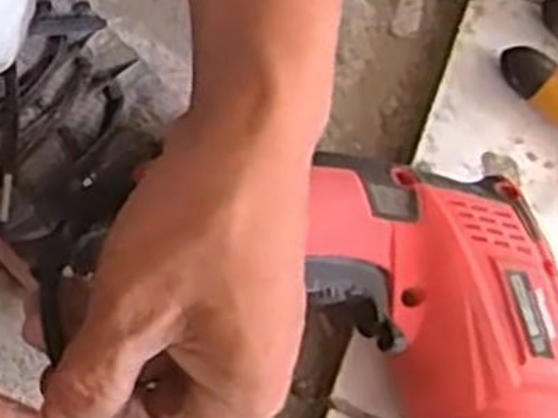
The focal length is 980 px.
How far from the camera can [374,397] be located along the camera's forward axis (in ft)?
1.45

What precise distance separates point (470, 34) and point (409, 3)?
0.118 feet

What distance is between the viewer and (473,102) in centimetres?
49.7

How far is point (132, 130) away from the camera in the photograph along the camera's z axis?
1.359 ft

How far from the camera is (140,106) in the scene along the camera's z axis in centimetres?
41.9

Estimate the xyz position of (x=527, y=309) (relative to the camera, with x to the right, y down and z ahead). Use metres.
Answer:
(0.091, 0.039, 0.416)

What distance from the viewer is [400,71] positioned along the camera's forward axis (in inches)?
20.14

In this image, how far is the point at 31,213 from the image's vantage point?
396mm

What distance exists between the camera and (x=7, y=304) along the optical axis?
43.1 cm

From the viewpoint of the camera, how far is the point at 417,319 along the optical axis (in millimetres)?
410

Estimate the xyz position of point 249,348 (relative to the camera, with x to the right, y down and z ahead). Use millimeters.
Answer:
(-10, 43, 310)

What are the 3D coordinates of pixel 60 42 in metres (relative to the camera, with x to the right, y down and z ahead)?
(-0.089, -0.069, 0.393)

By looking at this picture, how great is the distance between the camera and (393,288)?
0.41 m

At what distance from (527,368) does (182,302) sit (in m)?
0.16
